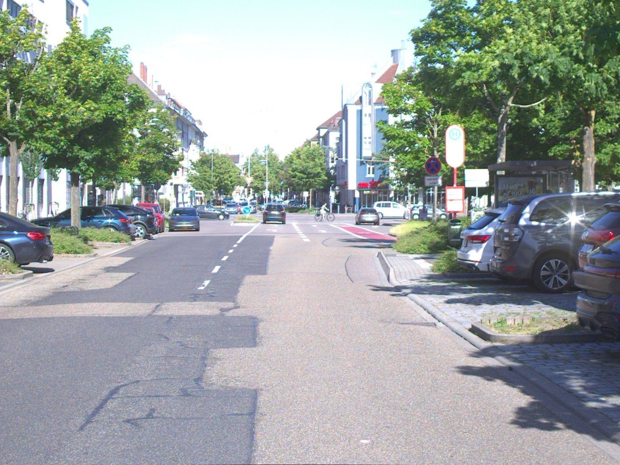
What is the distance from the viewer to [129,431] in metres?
8.69

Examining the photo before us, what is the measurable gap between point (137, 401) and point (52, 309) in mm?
8700

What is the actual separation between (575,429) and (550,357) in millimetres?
3871

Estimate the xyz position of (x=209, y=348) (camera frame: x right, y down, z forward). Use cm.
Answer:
(-104, 119, 1368)

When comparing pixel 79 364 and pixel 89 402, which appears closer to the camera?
pixel 89 402

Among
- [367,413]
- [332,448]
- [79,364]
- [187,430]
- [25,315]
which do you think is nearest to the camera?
[332,448]

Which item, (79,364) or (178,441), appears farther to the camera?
(79,364)

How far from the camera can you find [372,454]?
26.6ft

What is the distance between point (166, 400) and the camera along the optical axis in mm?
10112

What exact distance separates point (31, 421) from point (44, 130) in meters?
30.4

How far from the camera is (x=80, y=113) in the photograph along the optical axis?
38344 mm

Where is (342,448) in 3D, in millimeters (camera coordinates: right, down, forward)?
(201, 1326, 8200)

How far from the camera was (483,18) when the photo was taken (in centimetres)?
3737

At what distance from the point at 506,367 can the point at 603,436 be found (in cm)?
375

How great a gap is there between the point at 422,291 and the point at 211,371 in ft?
35.8

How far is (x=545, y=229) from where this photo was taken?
21517 millimetres

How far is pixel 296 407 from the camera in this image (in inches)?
389

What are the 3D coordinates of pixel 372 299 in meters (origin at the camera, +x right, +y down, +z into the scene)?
(0.97, 1.03, 20.66)

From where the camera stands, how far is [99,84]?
131 feet

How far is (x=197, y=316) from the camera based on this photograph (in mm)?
17083

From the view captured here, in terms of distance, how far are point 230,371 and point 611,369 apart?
3505 millimetres

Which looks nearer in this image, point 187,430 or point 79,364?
point 187,430

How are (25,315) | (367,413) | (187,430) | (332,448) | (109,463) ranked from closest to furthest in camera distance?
(109,463), (332,448), (187,430), (367,413), (25,315)
